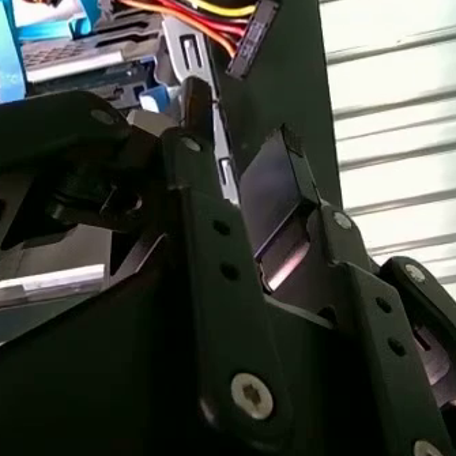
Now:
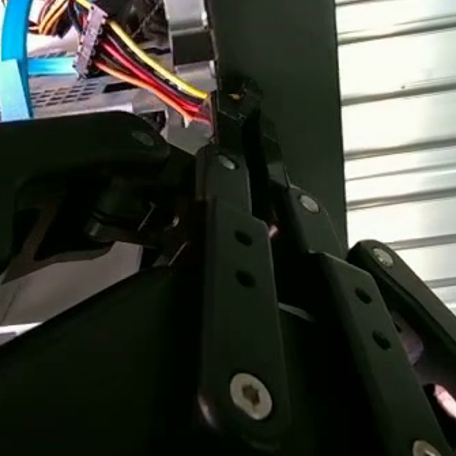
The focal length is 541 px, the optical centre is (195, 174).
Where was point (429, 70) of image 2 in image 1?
[427, 21]
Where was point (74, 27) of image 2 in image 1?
out of view
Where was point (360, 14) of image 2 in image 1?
out of view
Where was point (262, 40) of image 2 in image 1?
out of view
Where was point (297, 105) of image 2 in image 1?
[283, 39]
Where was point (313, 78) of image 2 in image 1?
[298, 10]
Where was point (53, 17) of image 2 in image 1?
out of view
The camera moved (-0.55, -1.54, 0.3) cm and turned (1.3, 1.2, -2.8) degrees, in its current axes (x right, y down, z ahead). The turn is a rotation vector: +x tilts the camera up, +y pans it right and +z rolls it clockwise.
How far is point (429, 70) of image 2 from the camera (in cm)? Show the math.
Match in image 1: (427, 21)
Lens distortion: small
Without the rotation = (427, 21) rotated by (-1.3, -1.2, 2.8) degrees = (419, 46)
Parallax in y = 46 − 70 = -24 px
Pixels from centre = 46 − 174 = -128 px
Depth = (focal length × move down − pixels from centre × move ahead) / parallax = (541 × (-1.54) − (-128) × 0.3) / (-24) = (-833.14 − (-38.4)) / (-24) = -794.74 / (-24) = 33.1 cm
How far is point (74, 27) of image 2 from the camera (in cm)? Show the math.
Match in image 1: out of view, so can't triangulate
Depth ≈ 30.0 cm
